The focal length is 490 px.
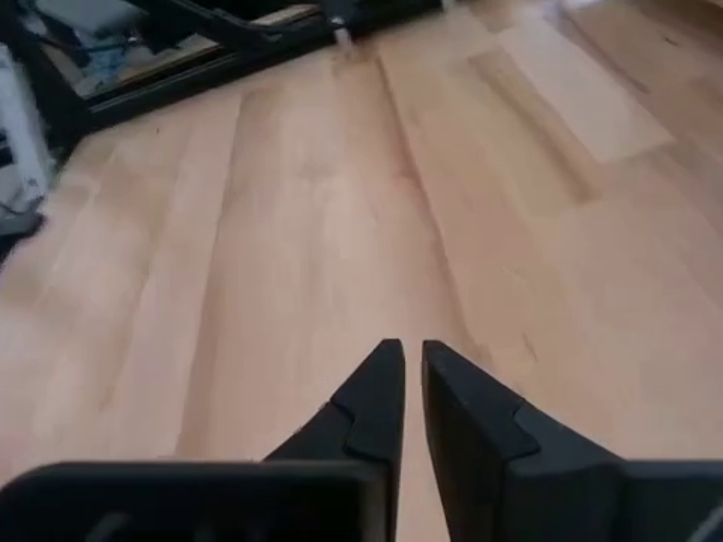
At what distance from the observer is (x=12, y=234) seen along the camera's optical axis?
1.352ft

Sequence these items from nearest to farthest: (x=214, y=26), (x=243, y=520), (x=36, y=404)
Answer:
(x=243, y=520), (x=36, y=404), (x=214, y=26)

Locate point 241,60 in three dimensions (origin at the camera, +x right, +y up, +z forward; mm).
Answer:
(-122, 215, 503)

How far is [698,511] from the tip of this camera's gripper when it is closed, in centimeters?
7.4

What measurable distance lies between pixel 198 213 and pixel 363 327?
0.600 feet

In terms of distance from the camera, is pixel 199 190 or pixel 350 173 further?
pixel 199 190

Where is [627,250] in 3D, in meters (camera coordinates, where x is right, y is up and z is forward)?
(0.119, 0.009, 0.216)

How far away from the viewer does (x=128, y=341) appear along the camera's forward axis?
279 millimetres

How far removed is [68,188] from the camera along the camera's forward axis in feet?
1.492

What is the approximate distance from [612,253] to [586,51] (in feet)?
0.654

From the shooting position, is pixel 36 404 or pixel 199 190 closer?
pixel 36 404

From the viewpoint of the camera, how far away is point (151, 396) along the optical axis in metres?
0.244

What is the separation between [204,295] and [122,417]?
78 mm

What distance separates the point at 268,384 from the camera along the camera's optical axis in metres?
0.227

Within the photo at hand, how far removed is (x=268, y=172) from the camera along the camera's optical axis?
0.362m

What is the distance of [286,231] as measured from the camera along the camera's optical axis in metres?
0.304

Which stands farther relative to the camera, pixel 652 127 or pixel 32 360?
pixel 32 360

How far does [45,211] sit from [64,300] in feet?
0.499

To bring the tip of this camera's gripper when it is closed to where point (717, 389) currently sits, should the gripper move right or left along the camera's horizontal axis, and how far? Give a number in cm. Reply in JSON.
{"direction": "right", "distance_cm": 11.1}

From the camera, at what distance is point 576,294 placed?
0.209 m

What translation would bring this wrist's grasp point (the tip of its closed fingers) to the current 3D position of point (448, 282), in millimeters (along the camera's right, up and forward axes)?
(29, 14, 127)

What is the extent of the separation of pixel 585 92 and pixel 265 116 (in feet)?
0.845

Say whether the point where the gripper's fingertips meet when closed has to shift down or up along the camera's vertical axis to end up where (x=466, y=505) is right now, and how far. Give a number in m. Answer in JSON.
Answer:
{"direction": "down", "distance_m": 0.017}

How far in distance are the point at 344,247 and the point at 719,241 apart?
0.584ft

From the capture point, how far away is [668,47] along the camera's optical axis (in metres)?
0.316

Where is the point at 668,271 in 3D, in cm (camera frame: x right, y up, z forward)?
(12.9, 0.0, 20.2)

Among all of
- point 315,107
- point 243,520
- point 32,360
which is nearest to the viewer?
point 243,520
